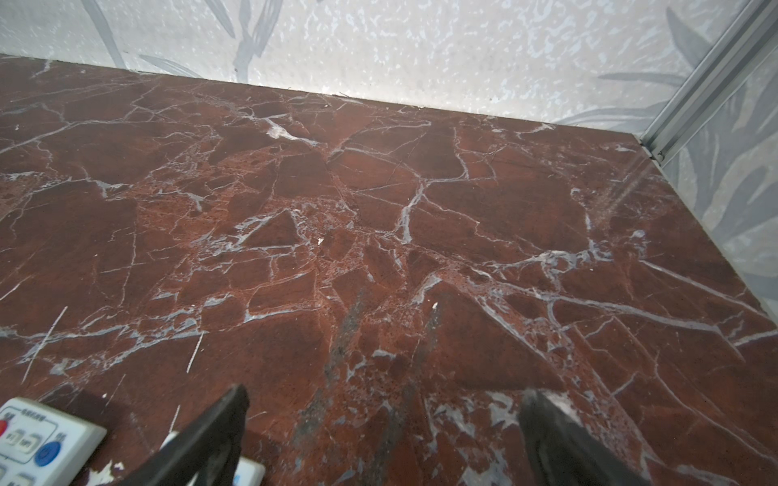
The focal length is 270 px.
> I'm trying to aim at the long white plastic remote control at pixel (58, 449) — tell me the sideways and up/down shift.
14.7 cm left and 4.8 cm down
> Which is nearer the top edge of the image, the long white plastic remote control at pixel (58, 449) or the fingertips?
The fingertips
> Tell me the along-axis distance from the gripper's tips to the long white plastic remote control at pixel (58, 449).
About 1.3 cm
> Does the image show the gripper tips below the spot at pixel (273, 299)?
Yes
